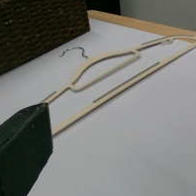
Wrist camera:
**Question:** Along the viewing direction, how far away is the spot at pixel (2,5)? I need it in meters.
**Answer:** About 0.407 m from the camera.

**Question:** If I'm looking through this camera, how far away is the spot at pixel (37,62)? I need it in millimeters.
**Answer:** Roughly 473 mm.

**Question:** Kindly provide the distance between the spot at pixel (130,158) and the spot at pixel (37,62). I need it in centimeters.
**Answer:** It comes to 31.3 cm.

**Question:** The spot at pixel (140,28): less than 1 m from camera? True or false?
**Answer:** True.

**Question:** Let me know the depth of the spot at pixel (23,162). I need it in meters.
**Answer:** I'd say 0.075 m.

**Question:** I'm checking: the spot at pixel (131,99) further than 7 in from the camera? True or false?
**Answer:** True.

